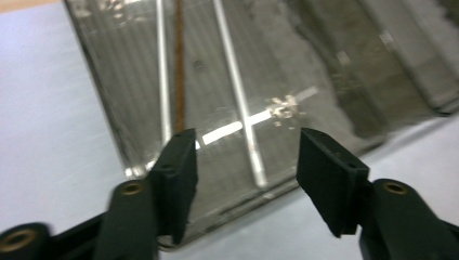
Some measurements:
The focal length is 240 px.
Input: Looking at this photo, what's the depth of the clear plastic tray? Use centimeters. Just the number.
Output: 24.4
